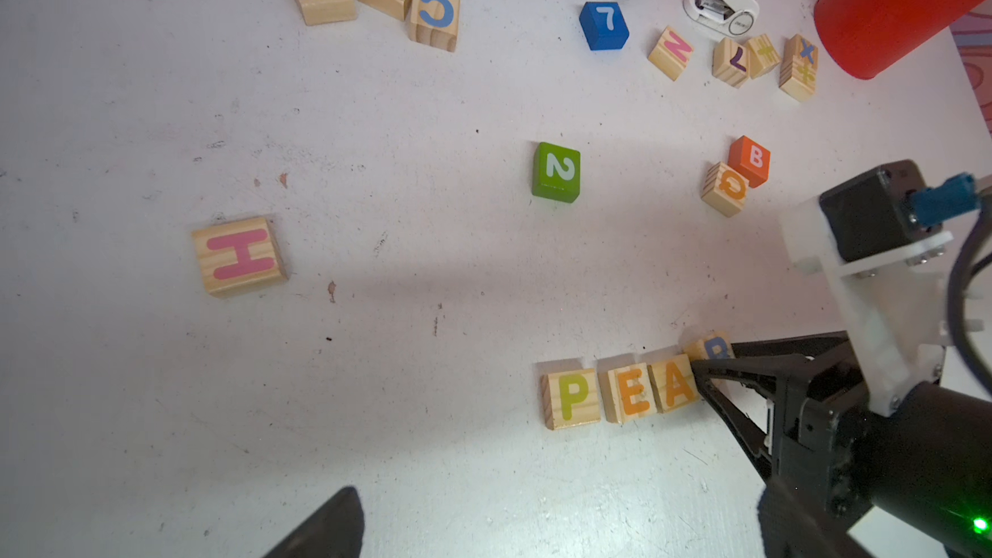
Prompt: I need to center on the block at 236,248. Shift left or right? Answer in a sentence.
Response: To grasp the block at 236,248, the jaws have to slide left.

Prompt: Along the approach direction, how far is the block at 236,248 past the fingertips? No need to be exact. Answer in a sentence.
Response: For the fingertips to be even with the block at 236,248, the arm must advance 4 in.

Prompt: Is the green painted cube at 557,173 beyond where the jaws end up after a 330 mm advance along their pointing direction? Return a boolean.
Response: False

